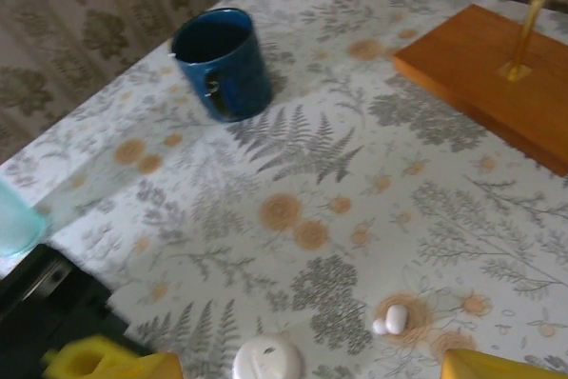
> With respect to the closed white case at (x=268, y=369), is the loose earbud at (x=392, y=319) on the right or the left as seen in the photo? Answer in JSON.
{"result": "right"}
> To narrow the gap to the closed white case at (x=268, y=369), which vertical direction should the gripper move in the picture? Answer in JSON.
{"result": "down"}
> Does forward motion of 20 cm put the gripper's fingertips on the far side of the point level with the closed white case at (x=268, y=369)? Answer in JSON.
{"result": true}
